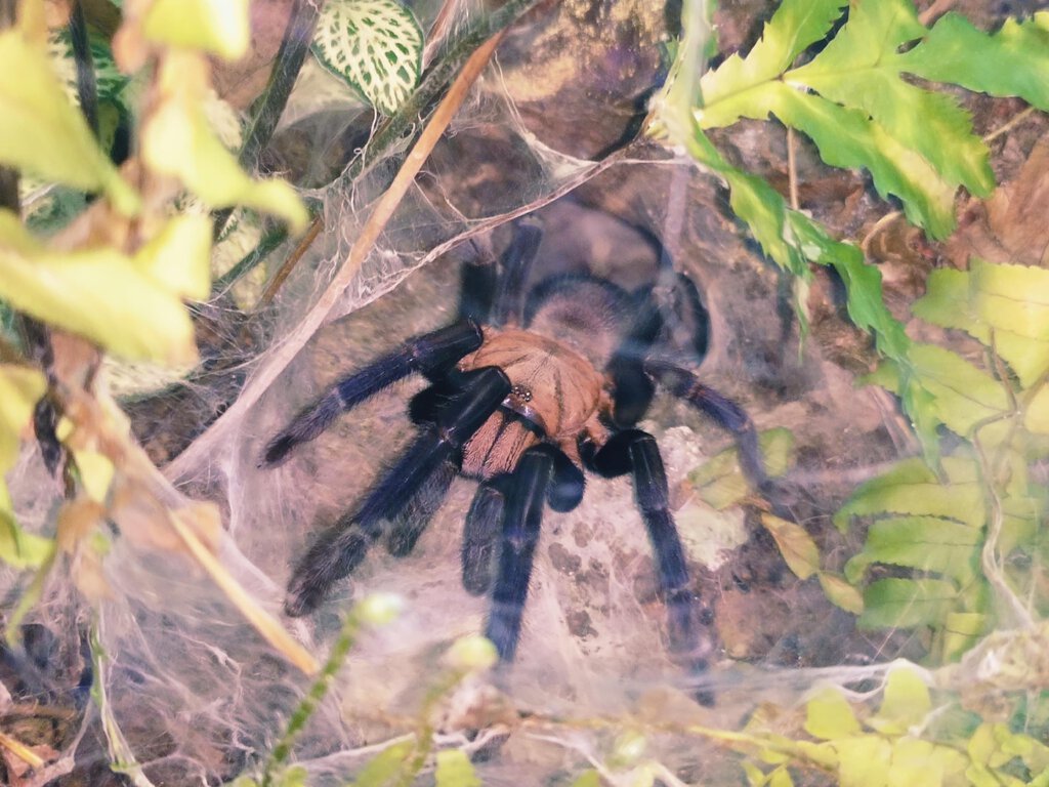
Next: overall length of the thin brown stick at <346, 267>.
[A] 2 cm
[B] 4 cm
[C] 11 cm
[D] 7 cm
[C] 11 cm
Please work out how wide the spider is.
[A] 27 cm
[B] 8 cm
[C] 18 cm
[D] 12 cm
[D] 12 cm
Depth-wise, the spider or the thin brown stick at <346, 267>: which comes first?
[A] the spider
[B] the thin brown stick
[B] the thin brown stick
